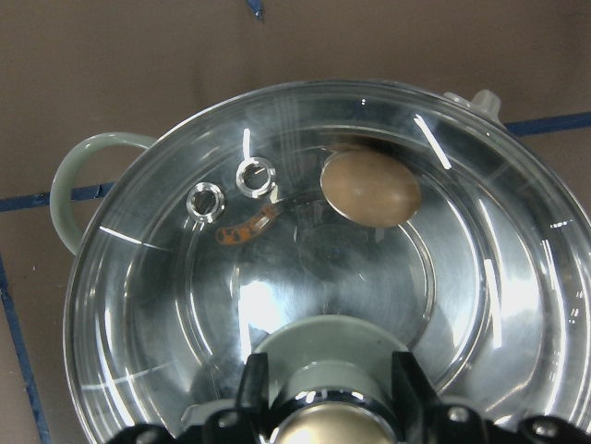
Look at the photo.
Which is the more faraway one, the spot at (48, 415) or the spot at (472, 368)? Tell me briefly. I think the spot at (48, 415).
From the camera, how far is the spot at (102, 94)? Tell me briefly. It's about 317mm away.
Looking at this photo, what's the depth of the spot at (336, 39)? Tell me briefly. Looks like 295mm.
